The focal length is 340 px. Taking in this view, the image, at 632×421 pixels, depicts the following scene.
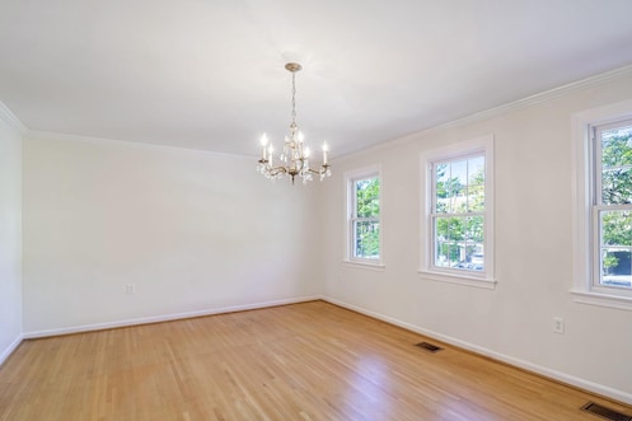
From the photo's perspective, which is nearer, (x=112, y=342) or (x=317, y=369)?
(x=317, y=369)

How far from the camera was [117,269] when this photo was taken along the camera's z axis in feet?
16.0

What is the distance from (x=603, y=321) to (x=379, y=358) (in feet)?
6.54

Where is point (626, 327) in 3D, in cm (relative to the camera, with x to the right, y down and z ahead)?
(237, 89, 236)

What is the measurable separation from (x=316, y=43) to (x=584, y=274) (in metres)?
2.77

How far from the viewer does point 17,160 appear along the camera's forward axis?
4.31 meters

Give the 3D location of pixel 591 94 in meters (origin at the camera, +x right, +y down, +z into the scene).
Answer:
(2.27, -0.95, 2.66)

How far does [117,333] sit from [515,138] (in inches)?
206

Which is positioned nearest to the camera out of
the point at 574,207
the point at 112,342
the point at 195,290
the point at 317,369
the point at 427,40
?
the point at 427,40

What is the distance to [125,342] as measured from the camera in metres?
4.20

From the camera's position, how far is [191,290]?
531 cm

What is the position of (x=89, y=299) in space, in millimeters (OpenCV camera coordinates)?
(-2931, 1183, 4701)

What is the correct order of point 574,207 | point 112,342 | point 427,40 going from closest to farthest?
point 427,40
point 574,207
point 112,342

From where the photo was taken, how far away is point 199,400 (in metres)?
2.71

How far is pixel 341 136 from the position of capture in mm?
4549

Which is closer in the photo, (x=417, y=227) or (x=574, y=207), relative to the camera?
(x=574, y=207)

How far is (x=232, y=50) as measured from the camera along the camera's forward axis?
8.02ft

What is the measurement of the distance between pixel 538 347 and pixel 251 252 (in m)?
4.29

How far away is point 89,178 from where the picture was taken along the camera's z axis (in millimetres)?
4796

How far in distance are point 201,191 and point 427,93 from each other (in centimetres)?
372

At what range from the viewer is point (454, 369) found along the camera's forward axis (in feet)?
10.0

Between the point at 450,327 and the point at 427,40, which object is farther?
the point at 450,327

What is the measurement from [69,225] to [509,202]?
17.2 ft
